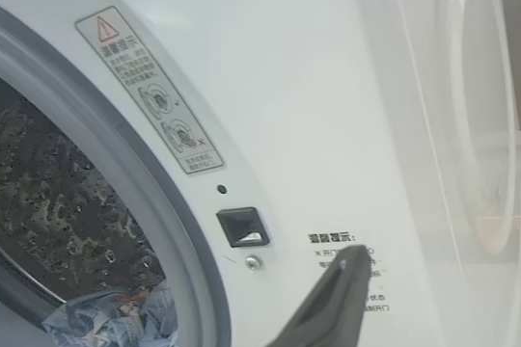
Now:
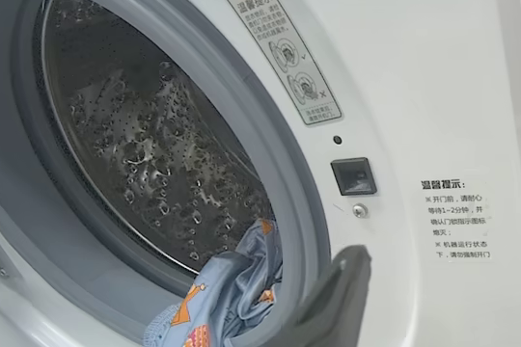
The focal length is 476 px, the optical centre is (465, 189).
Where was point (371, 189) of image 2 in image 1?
[263, 239]
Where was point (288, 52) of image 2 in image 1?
[160, 98]
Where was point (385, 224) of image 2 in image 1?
[281, 275]
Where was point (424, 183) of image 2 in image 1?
[311, 237]
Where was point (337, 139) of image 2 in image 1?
[221, 188]
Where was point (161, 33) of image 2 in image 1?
[20, 78]
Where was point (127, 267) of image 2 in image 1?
[19, 320]
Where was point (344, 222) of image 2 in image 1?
[238, 274]
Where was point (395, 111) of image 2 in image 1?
[273, 161]
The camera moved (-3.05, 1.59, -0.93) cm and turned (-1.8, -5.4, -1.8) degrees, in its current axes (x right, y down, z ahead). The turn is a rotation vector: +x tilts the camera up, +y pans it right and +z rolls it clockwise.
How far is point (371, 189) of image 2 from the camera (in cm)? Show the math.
Same point in image 1: (263, 239)
Lens distortion: small
Corrected for the turn = (263, 239) rotated by (1.8, 5.4, 1.8) degrees = (313, 217)
Shift in x = 313 - 371 = -58 px
Pixels from centre = 313 - 465 = -152 px
Depth = (focal length * move right - pixels from centre * move ahead) / shift = (476 * (-3.05) - (-152) * (-0.93)) / (-58) = (-1451.8 - 141.36) / (-58) = -1593.16 / (-58) = 27.5 cm
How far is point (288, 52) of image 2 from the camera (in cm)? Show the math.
Same point in image 1: (160, 98)
Lens distortion: small
Corrected for the turn = (160, 98) rotated by (1.8, 5.4, 1.8) degrees = (221, 79)
Shift in x = 221 - 288 = -67 px
Pixels from centre = 221 - 465 = -244 px
Depth = (focal length * move right - pixels from centre * move ahead) / shift = (476 * (-3.05) - (-244) * (-0.93)) / (-67) = (-1451.8 - 226.92) / (-67) = -1678.72 / (-67) = 25.1 cm
